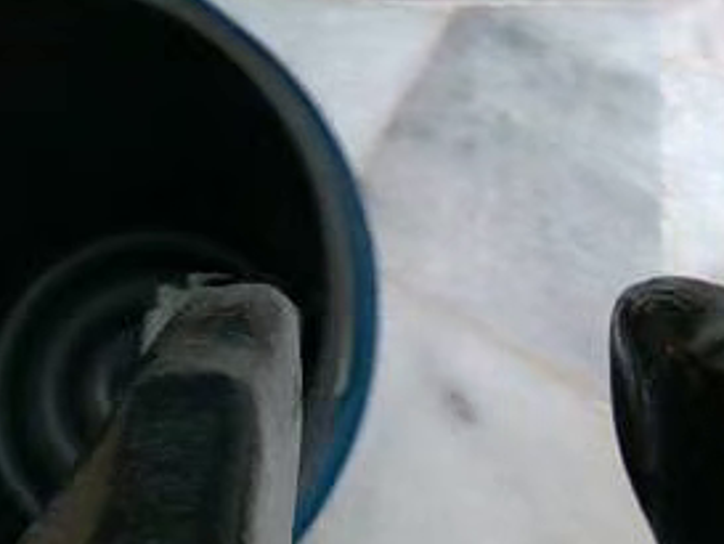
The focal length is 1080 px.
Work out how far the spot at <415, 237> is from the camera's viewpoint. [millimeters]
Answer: 727 mm
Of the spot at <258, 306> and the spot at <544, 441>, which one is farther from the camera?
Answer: the spot at <544, 441>
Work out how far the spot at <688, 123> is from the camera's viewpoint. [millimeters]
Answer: 739 mm
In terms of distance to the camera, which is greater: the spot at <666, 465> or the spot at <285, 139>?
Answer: the spot at <285, 139>
